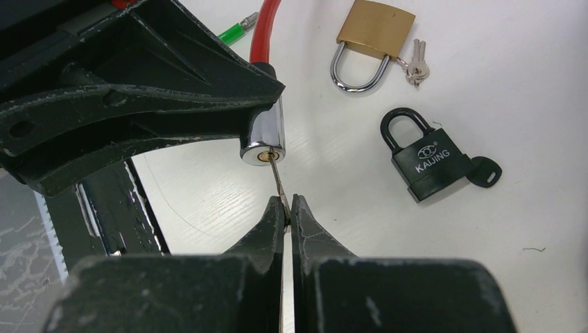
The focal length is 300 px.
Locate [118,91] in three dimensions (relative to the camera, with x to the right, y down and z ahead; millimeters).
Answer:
(-72, -31, 123)

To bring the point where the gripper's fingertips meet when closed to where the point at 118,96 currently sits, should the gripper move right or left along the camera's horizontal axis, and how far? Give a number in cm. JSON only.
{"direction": "left", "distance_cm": 7.1}

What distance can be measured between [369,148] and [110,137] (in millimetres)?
228

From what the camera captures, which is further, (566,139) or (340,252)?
(566,139)

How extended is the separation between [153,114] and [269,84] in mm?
64

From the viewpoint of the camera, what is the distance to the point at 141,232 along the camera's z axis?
0.34 metres

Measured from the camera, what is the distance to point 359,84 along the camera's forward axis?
31.6 centimetres

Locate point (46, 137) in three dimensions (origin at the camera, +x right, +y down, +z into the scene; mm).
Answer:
(-97, -12, 118)

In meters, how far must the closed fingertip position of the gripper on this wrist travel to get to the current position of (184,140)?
0.07

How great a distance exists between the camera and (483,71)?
0.962 feet

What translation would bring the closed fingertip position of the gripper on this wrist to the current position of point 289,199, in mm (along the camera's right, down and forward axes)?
(-2, 16, 160)

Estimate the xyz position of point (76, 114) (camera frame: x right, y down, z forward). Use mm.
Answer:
(-86, -21, 119)

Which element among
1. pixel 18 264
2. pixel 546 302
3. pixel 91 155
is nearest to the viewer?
pixel 91 155

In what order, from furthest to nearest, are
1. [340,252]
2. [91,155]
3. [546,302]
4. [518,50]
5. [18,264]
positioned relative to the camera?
1. [18,264]
2. [518,50]
3. [546,302]
4. [91,155]
5. [340,252]

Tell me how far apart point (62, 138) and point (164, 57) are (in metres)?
0.06

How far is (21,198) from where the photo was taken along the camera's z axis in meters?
0.38

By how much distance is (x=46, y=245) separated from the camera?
1.161 ft

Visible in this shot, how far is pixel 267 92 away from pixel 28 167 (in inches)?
4.52

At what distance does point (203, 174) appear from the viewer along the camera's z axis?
33.4 centimetres

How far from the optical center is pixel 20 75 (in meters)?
0.11

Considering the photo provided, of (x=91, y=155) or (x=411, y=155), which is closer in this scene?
(x=91, y=155)

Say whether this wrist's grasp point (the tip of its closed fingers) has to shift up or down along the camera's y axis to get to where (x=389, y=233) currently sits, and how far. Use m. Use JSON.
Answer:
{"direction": "down", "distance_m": 0.045}

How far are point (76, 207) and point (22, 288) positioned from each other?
4.40 inches

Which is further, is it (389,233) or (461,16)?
(461,16)

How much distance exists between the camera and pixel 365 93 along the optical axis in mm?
313

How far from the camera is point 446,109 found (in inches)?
11.55

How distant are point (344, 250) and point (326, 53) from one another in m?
0.29
